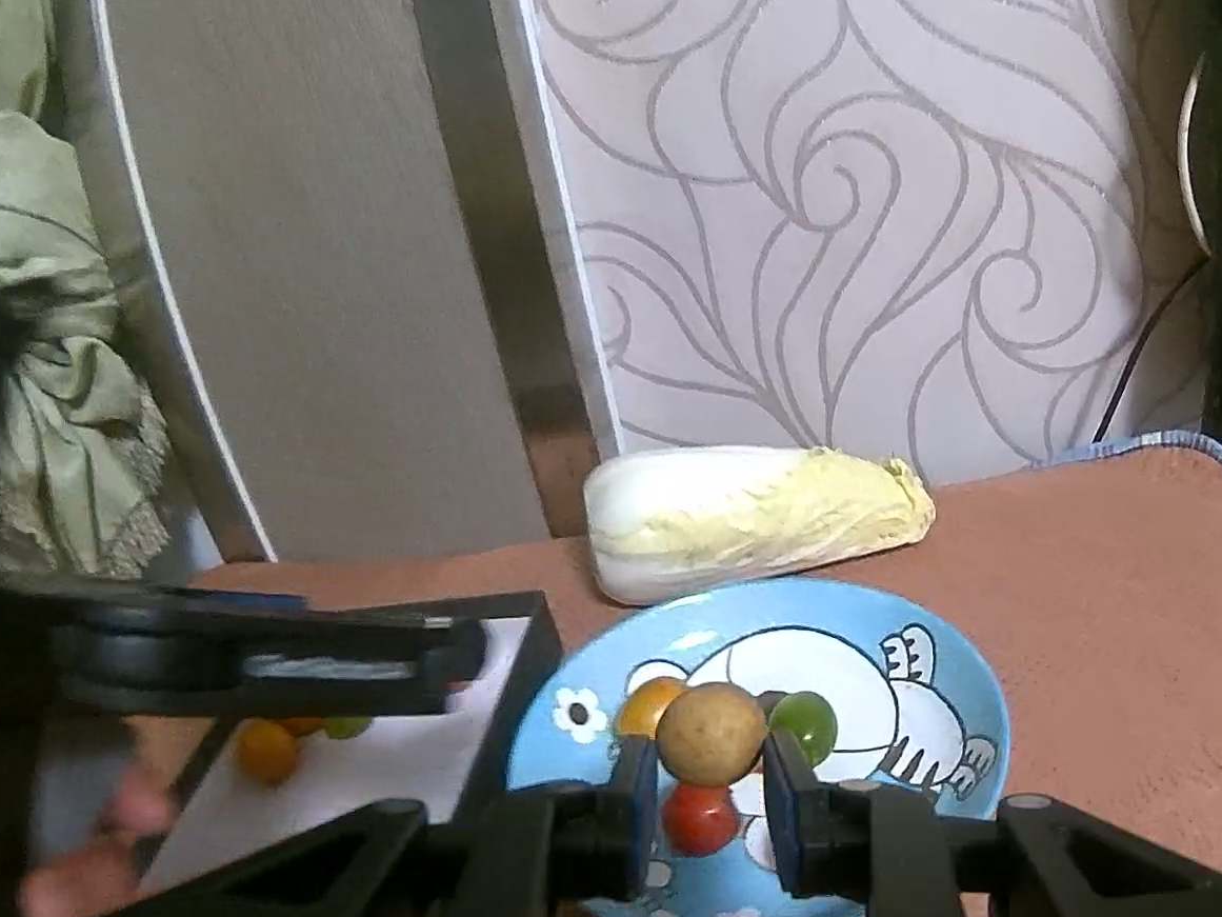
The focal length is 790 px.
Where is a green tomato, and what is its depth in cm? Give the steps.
Pixel: (817, 715)
Opposite edges: (780, 699), (833, 746)
Size in pixels = sqrt((833 - 780)^2 + (746 - 699)^2) = 71 px
True size: about 2.9 cm
Distance = focal length * true size / size in pixels = 790 * 2.9 / 71 = 32.3 cm
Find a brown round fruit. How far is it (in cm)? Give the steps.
Pixel: (712, 730)
Opposite edges: (657, 735), (765, 735)
Size in pixels = 765 - 657 = 108 px
True size: about 1.9 cm
Distance = focal length * true size / size in pixels = 790 * 1.9 / 108 = 13.9 cm
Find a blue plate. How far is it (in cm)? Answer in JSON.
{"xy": [922, 711], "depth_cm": 32.3}
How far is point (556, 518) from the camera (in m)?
0.580
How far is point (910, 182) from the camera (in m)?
0.486
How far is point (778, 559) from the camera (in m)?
0.421
